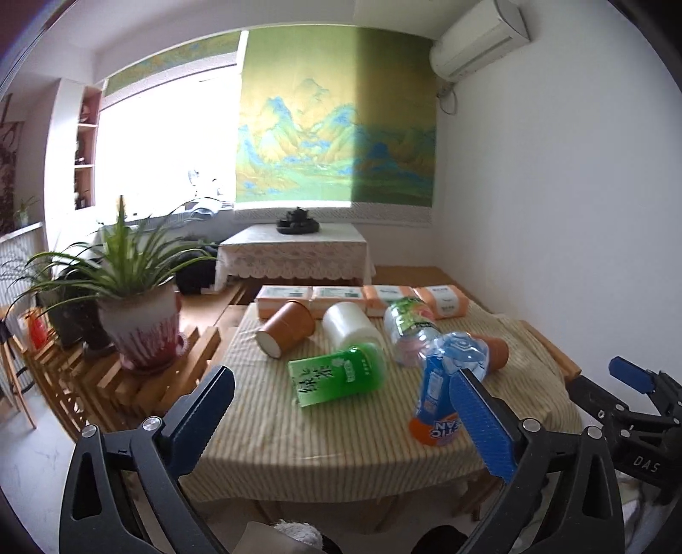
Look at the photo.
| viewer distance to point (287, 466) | 23 cm. |
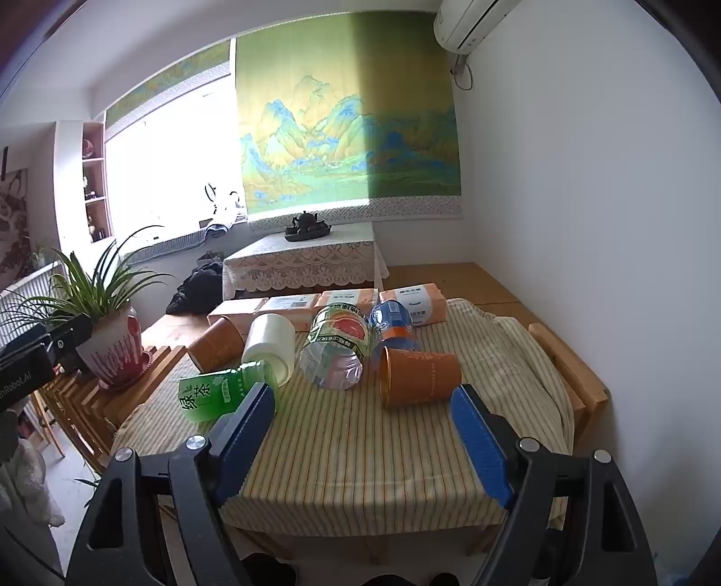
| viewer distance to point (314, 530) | 22 cm. |
